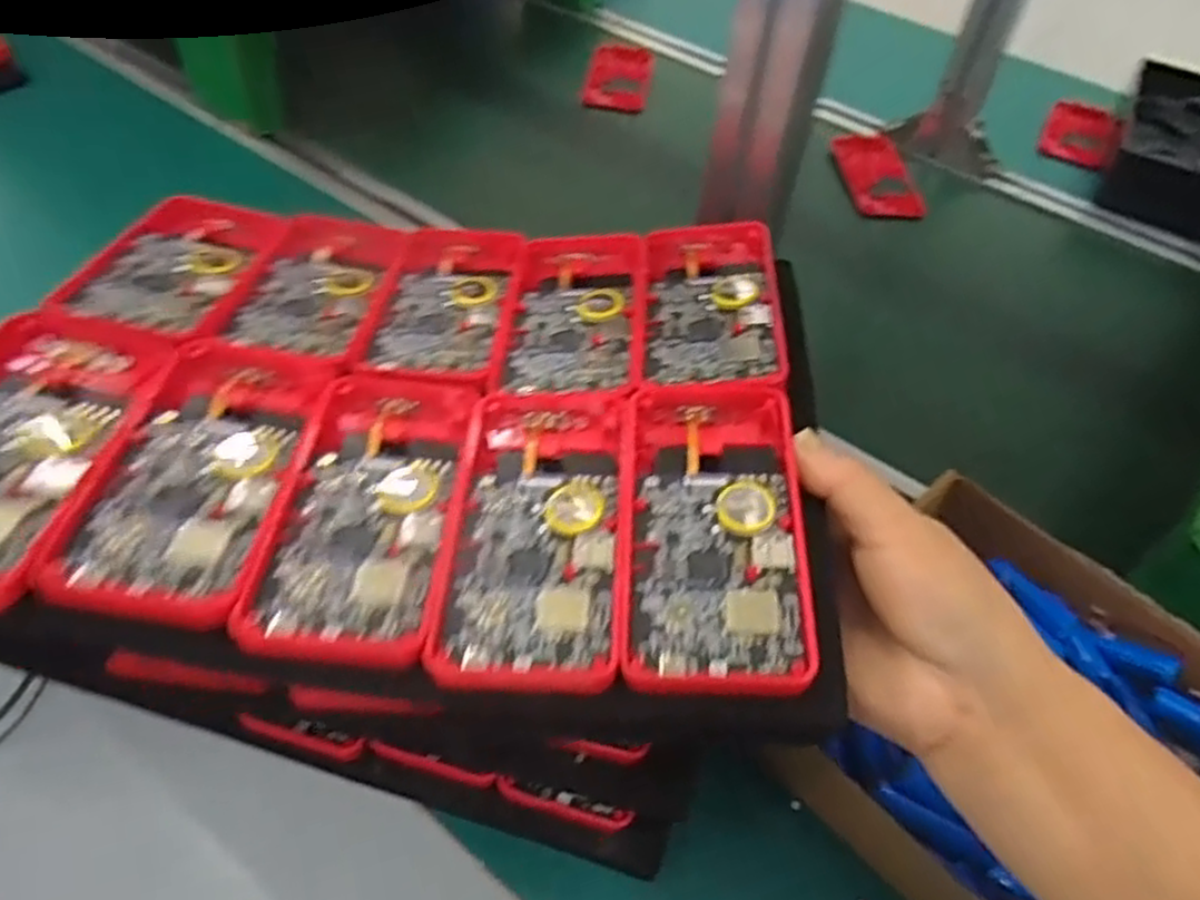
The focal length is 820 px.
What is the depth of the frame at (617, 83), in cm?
86.3
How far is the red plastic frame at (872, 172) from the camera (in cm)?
79.6
